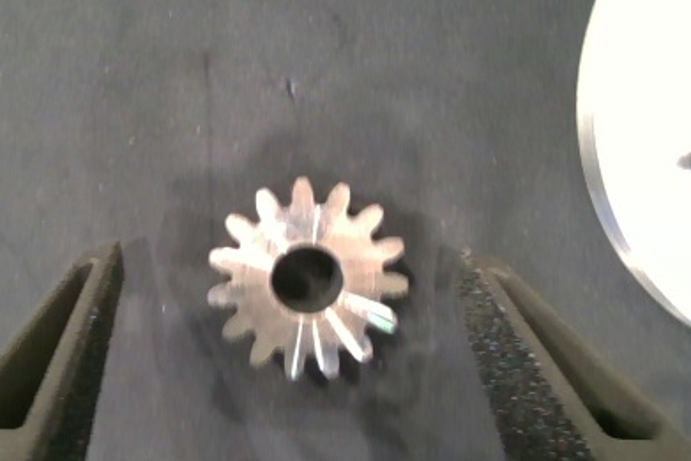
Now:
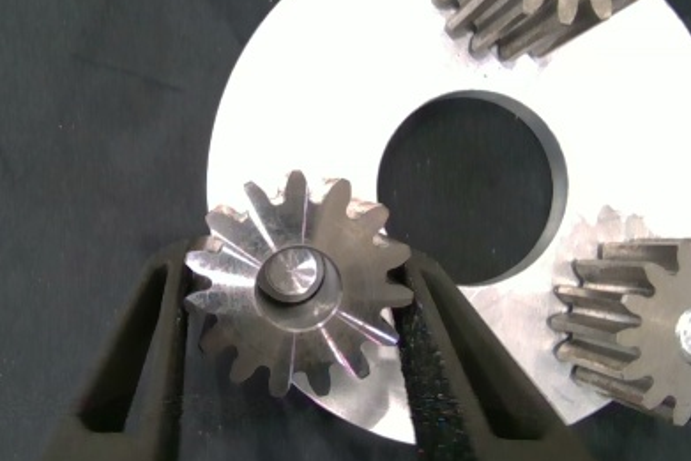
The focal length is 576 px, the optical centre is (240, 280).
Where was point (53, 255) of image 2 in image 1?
[388, 142]
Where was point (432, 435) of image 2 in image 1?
on the gripper
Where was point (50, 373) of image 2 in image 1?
hidden
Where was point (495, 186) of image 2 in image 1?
out of view
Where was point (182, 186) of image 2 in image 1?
[543, 69]
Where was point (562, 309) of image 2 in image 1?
out of view
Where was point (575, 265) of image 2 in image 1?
out of view
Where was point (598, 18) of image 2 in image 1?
out of view
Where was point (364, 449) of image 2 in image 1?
out of view
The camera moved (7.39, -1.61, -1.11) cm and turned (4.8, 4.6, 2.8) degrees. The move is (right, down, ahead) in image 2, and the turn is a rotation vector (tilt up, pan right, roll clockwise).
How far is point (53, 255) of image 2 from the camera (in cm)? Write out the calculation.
Match in image 1: (388, 142)
Lens distortion: small
Without the rotation = (388, 142) rotated by (-4.8, -4.6, -2.8) degrees = (332, 188)
Shift in x = 332 - 53 = 279 px
Pixels from centre = 332 - 240 = 92 px
Depth = (focal length * move right - pixels from centre * move ahead) / shift = (576 * 7.39 - 92 * (-1.11)) / 279 = (4256.64 - (-102.12)) / 279 = 4358.76 / 279 = 15.6 cm
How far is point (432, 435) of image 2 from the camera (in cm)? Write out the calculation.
Match in image 1: it moves with the camera, so can't triangulate
Estimated depth ≈ 9.5 cm
